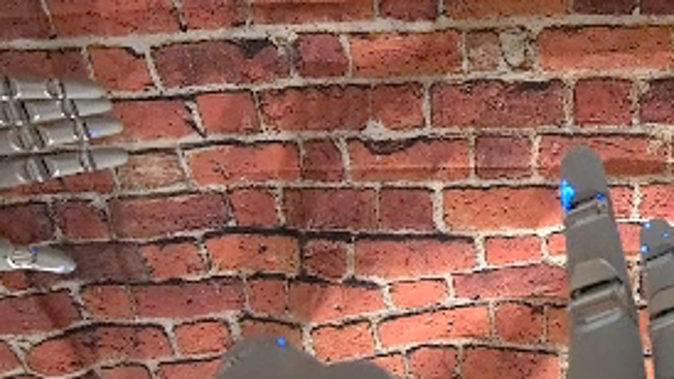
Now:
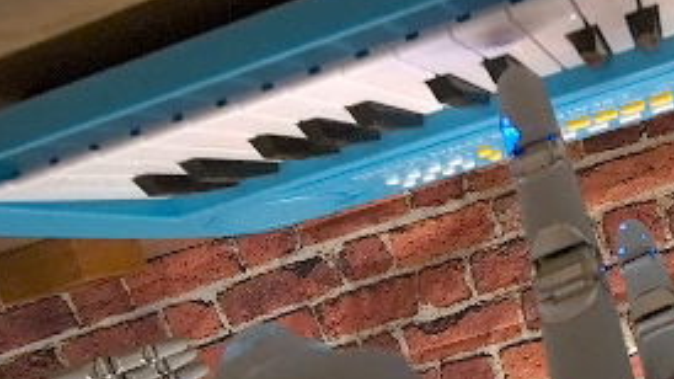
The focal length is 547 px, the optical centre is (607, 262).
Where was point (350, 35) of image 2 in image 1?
out of view
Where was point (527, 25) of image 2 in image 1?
out of view
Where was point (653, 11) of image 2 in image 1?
out of view
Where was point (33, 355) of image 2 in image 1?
out of view
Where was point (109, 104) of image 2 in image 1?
out of view
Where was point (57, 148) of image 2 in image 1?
out of view
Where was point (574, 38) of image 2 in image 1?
out of view
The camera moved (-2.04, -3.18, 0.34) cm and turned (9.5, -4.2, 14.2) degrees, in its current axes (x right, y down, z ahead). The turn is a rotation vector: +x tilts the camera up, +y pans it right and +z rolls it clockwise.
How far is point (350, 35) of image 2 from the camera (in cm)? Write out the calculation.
Same point in image 1: out of view, so can't triangulate
Estimated depth ≈ 15.2 cm
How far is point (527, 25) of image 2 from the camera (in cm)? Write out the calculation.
Same point in image 1: out of view, so can't triangulate
Estimated depth ≈ 15.8 cm
